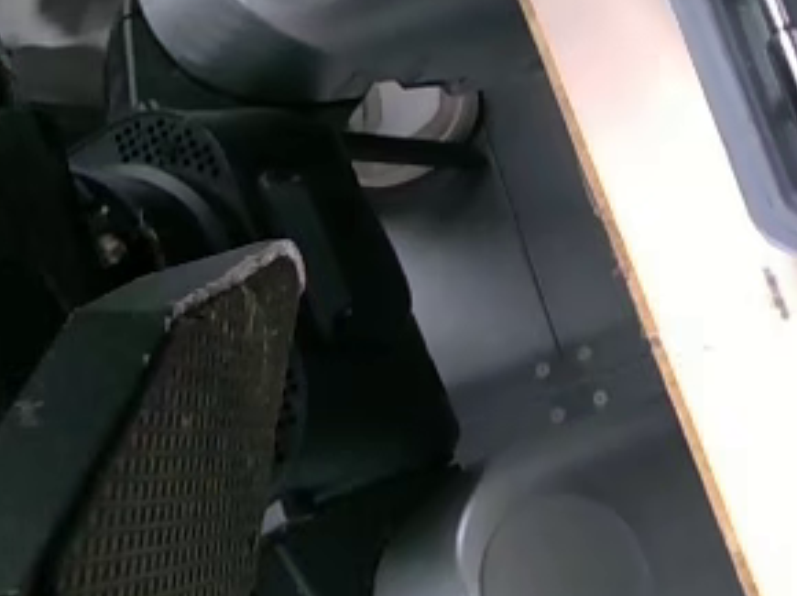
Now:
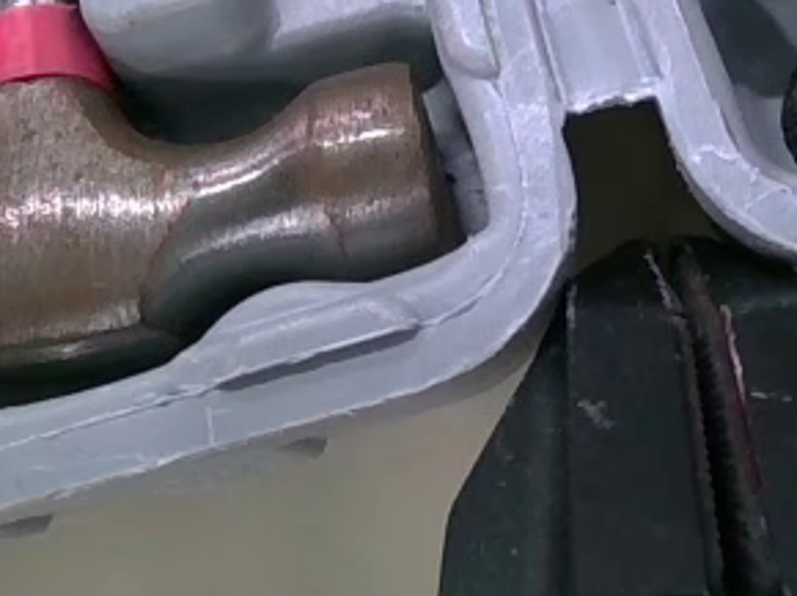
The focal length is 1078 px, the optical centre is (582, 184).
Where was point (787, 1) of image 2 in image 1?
out of view
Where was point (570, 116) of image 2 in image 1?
out of view
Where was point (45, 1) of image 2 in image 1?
out of view
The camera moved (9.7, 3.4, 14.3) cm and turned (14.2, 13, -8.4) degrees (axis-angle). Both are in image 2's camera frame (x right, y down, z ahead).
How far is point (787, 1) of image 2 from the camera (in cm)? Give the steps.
In image 1: out of view, so can't triangulate
Depth ≈ 9.7 cm
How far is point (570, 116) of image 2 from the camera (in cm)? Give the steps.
In image 1: out of view, so can't triangulate
Depth ≈ 8.2 cm
